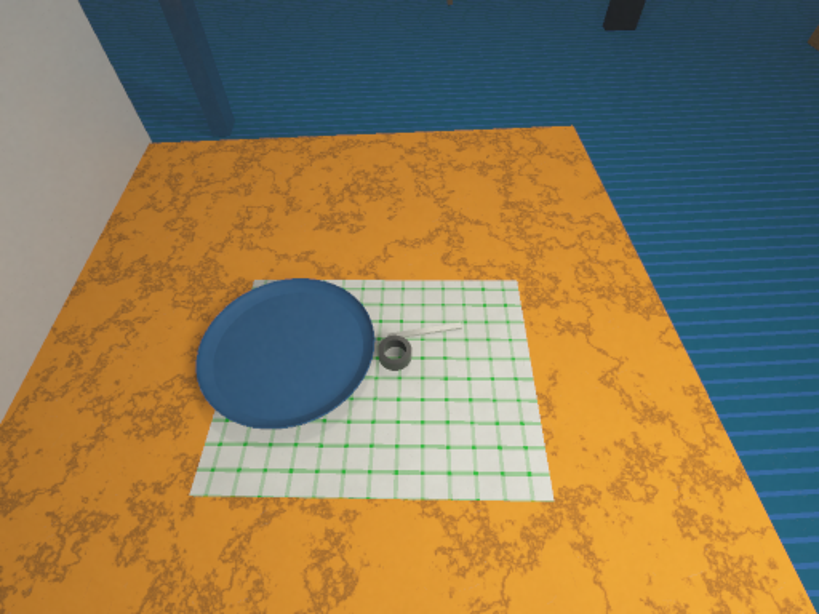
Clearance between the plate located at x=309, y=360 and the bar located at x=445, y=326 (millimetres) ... 23
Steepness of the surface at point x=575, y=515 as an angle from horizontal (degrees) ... 0
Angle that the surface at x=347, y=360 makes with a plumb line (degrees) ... 90
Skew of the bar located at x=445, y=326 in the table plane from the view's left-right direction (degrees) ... 10
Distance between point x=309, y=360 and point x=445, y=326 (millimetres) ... 203
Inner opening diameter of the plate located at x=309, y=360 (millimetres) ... 246
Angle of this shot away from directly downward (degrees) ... 37
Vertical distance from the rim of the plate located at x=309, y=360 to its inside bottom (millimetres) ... 15
